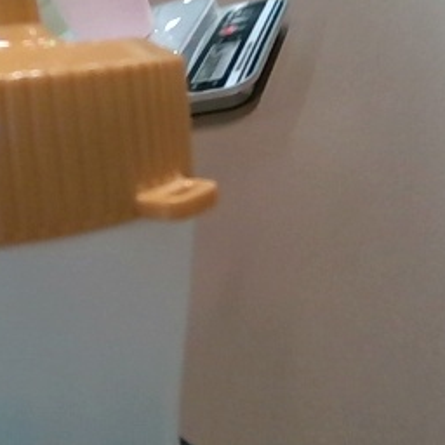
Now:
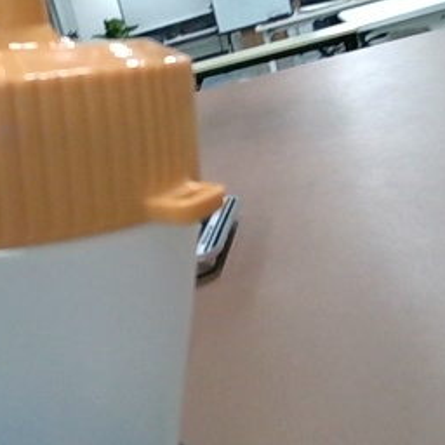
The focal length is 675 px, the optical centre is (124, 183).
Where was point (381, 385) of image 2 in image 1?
[413, 282]
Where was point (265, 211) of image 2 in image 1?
[321, 11]
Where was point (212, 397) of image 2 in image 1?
[224, 282]
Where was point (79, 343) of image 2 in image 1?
moved
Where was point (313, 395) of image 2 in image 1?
[333, 290]
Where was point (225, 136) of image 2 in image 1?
out of view
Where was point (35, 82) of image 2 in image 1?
moved
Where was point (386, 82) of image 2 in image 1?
out of view
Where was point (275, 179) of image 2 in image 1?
out of view
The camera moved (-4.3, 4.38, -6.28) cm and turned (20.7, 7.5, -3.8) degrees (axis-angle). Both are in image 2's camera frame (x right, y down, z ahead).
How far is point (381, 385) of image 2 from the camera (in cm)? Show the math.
In image 1: (413, 282)
Lens distortion: small
Corrected for the turn = (413, 282) rotated by (-20.7, -7.5, 3.8) degrees = (327, 565)
Parallax in y = 565 - 385 = 180 px
Pixels from centre = 565 - 183 = 382 px
Depth = (focal length * move down - pixels from centre * move ahead) / parallax = (675 * 4.38 - 382 * (-6.28)) / 180 = (2956.5 - (-2398.96)) / 180 = 5355.46 / 180 = 29.8 cm
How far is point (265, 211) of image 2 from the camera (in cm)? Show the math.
In image 1: (321, 11)
Lens distortion: small
Corrected for the turn = (321, 11) rotated by (-20.7, -7.5, 3.8) degrees = (227, 270)
Parallax in y = 270 - 211 = 59 px
Pixels from centre = 270 - 183 = 87 px
Depth = (focal length * move down - pixels from centre * move ahead) / parallax = (675 * 4.38 - 87 * (-6.28)) / 59 = (2956.5 - (-546.36)) / 59 = 3502.86 / 59 = 59.4 cm
